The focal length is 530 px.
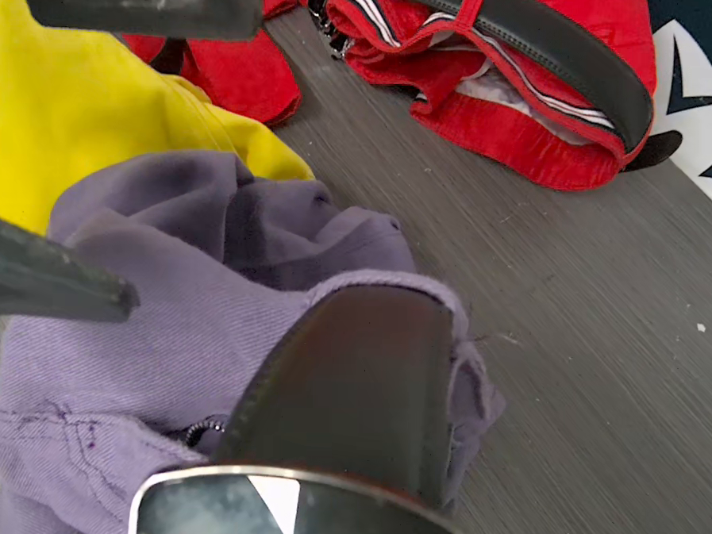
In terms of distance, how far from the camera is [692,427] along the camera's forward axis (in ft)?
1.459

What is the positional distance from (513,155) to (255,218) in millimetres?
277

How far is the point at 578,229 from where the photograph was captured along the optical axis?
0.517 metres

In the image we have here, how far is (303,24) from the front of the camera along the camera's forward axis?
593mm

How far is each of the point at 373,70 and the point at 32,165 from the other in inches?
12.79

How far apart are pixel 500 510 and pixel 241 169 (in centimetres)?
28.8

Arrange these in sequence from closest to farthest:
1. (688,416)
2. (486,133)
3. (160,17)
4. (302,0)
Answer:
(160,17) < (688,416) < (486,133) < (302,0)

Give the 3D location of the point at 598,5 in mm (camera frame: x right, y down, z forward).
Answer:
(187, -190, 482)

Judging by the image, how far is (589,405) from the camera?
0.439 meters

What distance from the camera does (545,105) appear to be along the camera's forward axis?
0.430 meters

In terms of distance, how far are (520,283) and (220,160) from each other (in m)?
0.281

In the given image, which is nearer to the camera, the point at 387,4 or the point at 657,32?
the point at 387,4

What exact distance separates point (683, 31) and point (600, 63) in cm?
20.4

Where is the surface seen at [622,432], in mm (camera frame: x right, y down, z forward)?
(200, 122, 433)

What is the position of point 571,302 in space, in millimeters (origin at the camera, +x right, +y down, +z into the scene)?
(176, 31, 481)

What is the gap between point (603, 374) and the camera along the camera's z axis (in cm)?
45.4

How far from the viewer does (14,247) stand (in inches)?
3.46

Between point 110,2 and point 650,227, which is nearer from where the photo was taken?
point 110,2

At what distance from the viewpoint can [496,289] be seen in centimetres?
47.6

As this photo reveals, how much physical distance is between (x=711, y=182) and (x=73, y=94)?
0.574 metres

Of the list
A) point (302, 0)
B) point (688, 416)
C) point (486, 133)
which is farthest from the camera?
point (302, 0)

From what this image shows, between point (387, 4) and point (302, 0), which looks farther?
point (302, 0)

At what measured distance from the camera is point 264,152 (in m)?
0.387
